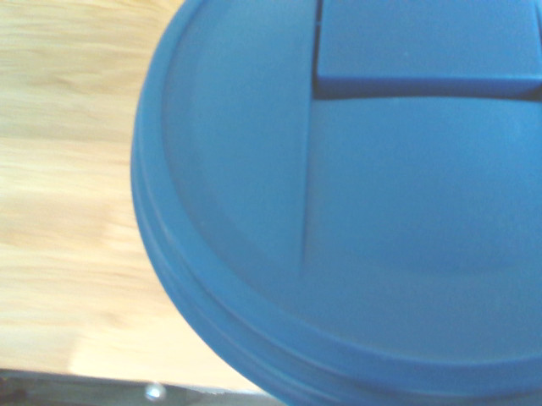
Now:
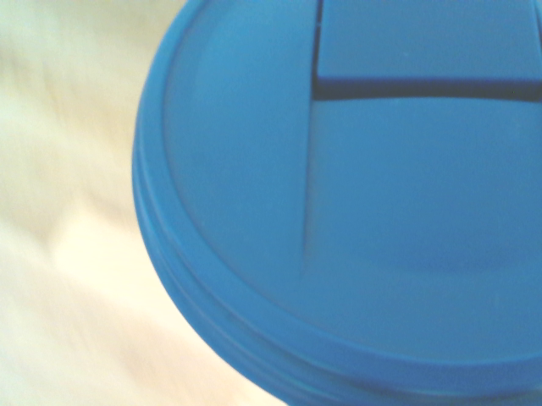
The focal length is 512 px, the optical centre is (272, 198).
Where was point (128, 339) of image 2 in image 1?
[26, 240]
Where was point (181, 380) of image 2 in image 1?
[84, 250]
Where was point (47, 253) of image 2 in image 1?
out of view
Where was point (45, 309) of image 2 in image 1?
out of view
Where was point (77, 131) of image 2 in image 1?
out of view
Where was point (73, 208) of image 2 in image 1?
out of view
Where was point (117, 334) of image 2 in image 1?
[15, 240]
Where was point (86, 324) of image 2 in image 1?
out of view
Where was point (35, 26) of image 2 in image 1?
out of view
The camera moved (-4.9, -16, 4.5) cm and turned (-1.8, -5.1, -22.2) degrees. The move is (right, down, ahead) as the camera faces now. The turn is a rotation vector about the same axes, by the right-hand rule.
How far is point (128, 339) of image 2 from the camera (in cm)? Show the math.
Match in image 1: (26, 240)
Lens distortion: small
Without the rotation = (26, 240) rotated by (1.8, 5.1, 22.2) degrees = (84, 139)
Shift in y = 139 - 339 = -200 px
Pixels from centre = 139 - 198 = -59 px
Depth = (focal length * move down - pixels from centre * move ahead) / shift = (512 * (-16) - (-59) * 4.5) / (-200) = (-8192 - (-265.5)) / (-200) = -7926.5 / (-200) = 39.6 cm
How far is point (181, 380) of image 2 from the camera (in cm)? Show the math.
Match in image 1: (84, 250)
Lens distortion: small
Without the rotation = (84, 250) rotated by (1.8, 5.1, 22.2) degrees = (131, 169)
Shift in y = 169 - 380 = -211 px
Pixels from centre = 169 - 198 = -29 px
Depth = (focal length * move down - pixels from centre * move ahead) / shift = (512 * (-16) - (-29) * 4.5) / (-211) = (-8192 - (-130.5)) / (-211) = -8061.5 / (-211) = 38.2 cm
